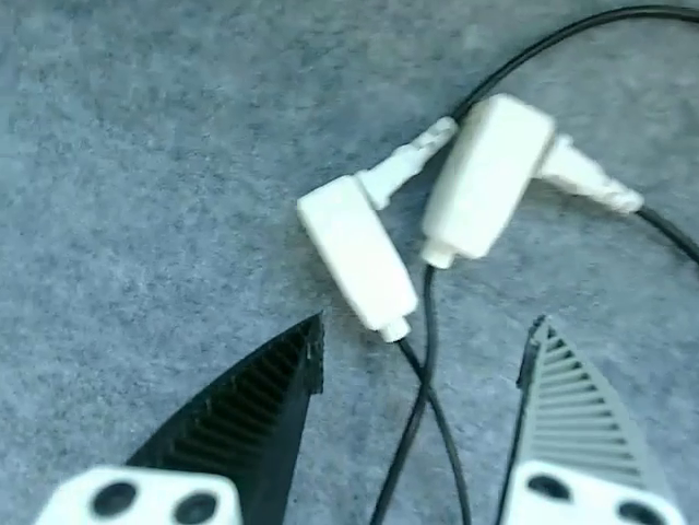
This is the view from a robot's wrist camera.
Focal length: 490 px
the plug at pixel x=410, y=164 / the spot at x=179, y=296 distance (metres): 0.098
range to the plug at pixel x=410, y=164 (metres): 0.158
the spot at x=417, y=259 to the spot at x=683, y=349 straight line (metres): 0.099
